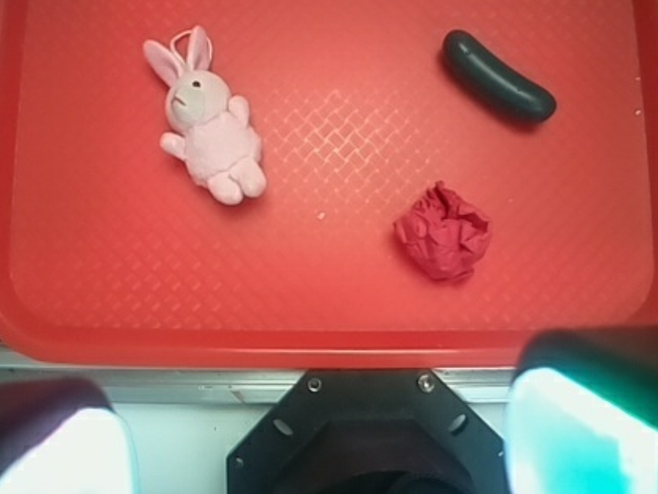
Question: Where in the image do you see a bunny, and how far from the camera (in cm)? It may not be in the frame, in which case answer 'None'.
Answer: (210, 122), 27 centimeters

